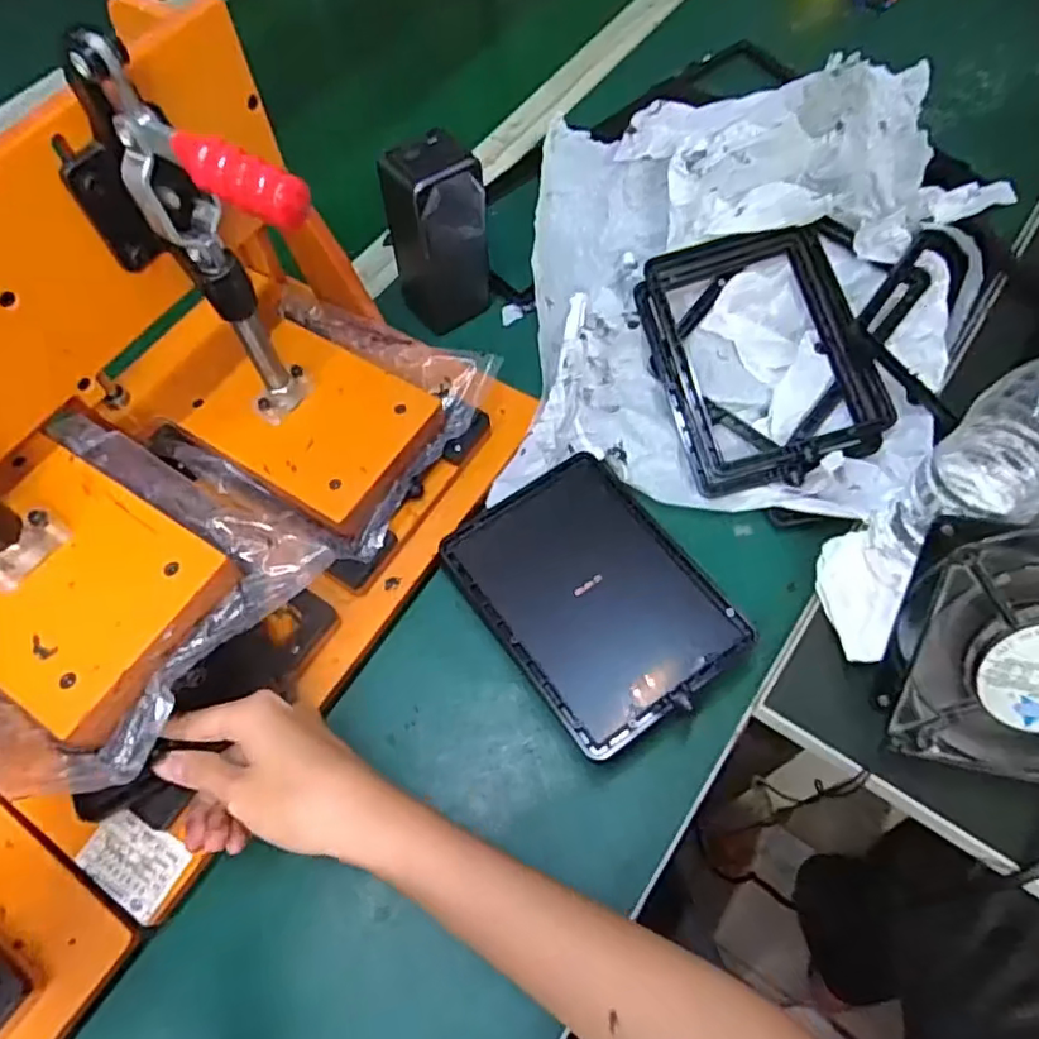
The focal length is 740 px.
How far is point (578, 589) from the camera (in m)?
0.437
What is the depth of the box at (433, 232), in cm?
52.9
